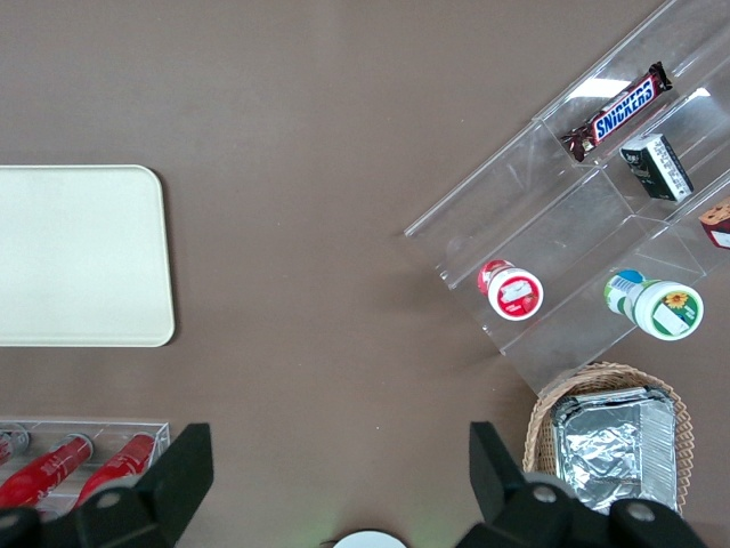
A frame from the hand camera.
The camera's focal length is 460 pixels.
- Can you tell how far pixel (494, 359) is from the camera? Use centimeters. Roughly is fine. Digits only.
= 65
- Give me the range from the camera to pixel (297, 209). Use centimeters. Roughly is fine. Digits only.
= 61
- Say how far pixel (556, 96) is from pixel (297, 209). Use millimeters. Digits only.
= 362
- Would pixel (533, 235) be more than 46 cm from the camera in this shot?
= yes
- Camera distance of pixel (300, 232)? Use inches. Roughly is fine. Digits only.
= 24
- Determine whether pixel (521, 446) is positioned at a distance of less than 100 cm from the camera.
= yes
